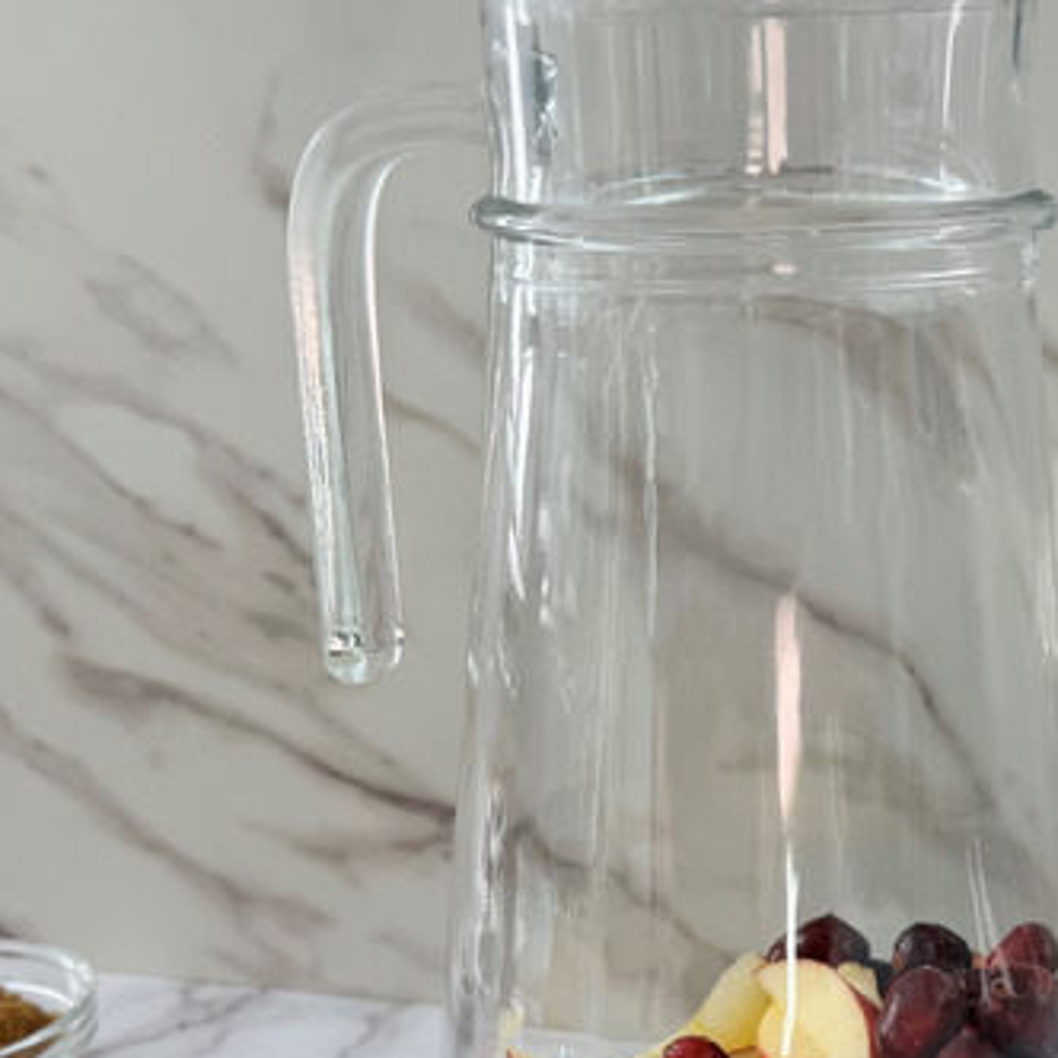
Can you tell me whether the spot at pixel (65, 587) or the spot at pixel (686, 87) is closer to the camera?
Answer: the spot at pixel (686, 87)
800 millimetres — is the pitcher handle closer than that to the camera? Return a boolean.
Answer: true
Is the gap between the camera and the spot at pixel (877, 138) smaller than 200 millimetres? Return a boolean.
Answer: false
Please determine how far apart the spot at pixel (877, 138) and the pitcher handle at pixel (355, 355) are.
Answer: 107 millimetres
